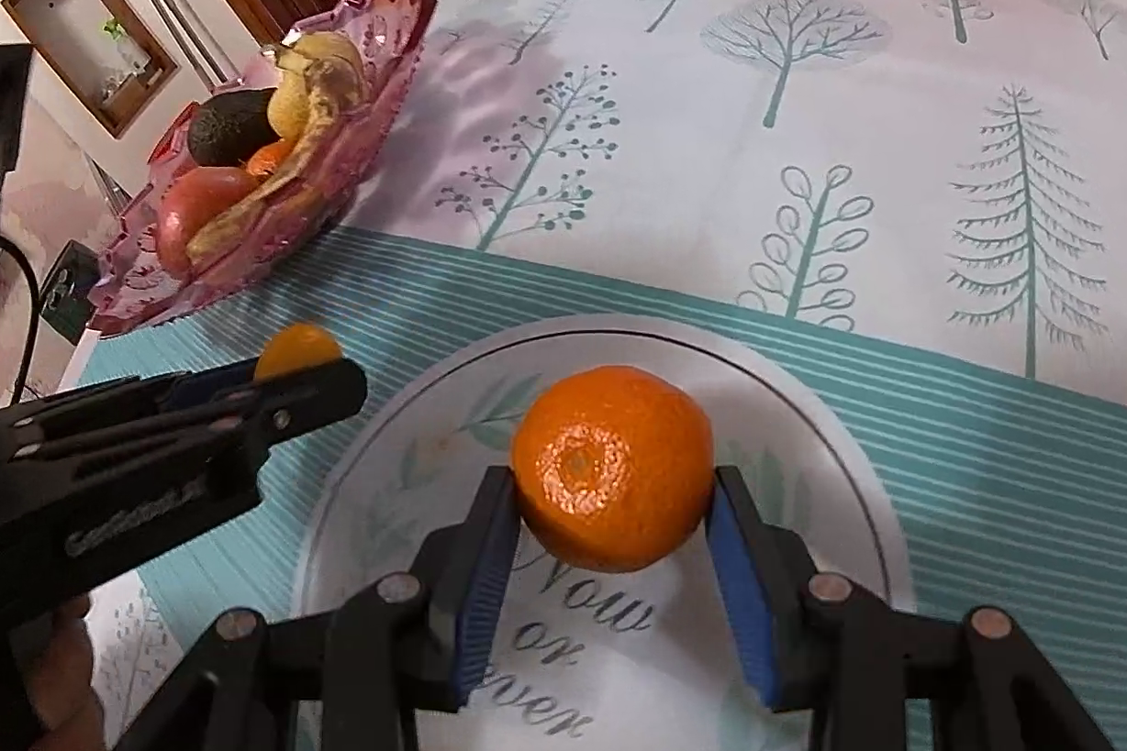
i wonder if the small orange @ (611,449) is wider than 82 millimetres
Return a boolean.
false
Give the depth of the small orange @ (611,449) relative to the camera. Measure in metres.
0.108 metres
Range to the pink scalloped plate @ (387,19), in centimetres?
29.8 centimetres
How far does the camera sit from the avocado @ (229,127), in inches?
11.2 inches
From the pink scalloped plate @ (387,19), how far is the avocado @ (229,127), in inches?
4.9 inches
